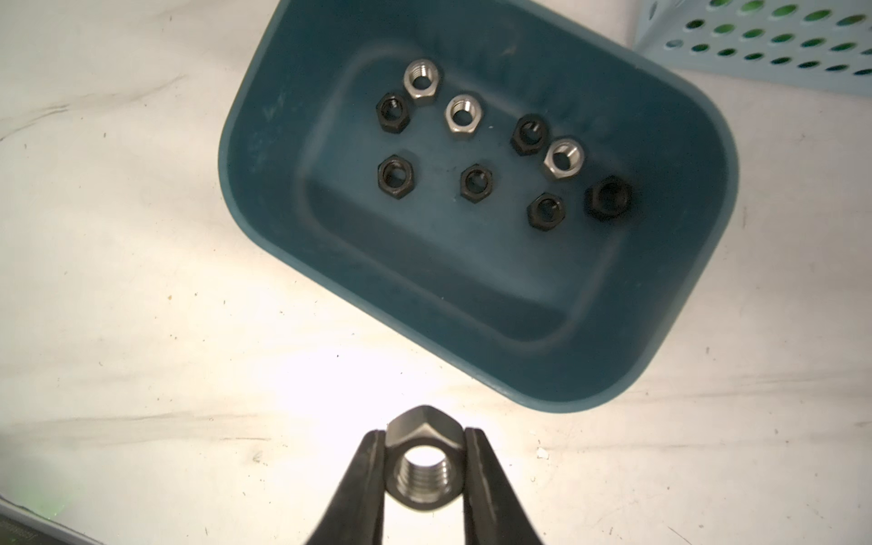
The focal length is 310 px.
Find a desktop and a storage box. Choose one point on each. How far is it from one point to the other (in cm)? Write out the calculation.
Desktop: pixel (141, 282), depth ≈ 23.7 cm
Storage box: pixel (448, 282), depth ≈ 21.7 cm
Difference in the image plane ≈ 23.7 cm
Depth difference = 23.7 − 21.7 = 2.0 cm
Distance = √(difference in the image plane² + depth difference²) = √(23.7² + 2.0²) = 23.8 cm
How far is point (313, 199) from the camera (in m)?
0.223
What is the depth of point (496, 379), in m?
0.157
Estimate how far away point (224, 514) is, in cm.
23.4
